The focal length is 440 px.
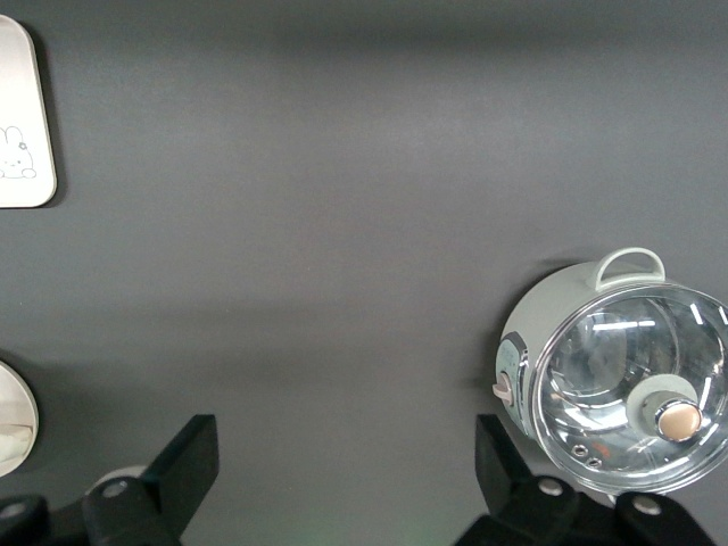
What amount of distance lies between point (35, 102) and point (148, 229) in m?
0.196

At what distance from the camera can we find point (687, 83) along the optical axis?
0.520 metres

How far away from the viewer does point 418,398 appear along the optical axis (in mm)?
610

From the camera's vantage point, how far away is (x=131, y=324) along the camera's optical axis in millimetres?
593

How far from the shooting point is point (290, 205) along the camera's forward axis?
0.556m

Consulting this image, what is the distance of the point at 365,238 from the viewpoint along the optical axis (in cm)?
56.4

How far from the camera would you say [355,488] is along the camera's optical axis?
0.640 metres

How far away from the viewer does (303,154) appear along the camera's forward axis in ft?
1.782

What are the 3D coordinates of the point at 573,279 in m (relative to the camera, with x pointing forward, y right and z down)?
(0.503, 0.238, 0.005)

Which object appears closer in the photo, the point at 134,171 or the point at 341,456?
the point at 134,171

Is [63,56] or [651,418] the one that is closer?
[651,418]

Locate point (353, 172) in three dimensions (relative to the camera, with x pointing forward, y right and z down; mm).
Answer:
(547, -17, -127)

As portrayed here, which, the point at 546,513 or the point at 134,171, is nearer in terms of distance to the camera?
the point at 546,513

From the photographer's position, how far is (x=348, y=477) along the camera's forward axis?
63.6cm

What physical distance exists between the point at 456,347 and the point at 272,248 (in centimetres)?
27.7

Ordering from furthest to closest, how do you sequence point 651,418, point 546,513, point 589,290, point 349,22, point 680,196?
point 680,196 > point 349,22 > point 589,290 > point 651,418 > point 546,513

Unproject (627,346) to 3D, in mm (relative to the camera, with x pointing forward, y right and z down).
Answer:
(549, 327, 90)

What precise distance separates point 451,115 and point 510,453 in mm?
480

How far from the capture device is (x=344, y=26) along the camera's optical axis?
513 mm

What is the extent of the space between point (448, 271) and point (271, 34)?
1.178 ft

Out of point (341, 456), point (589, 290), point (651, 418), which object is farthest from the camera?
point (341, 456)

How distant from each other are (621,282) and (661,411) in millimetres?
129

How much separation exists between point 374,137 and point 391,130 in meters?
0.022
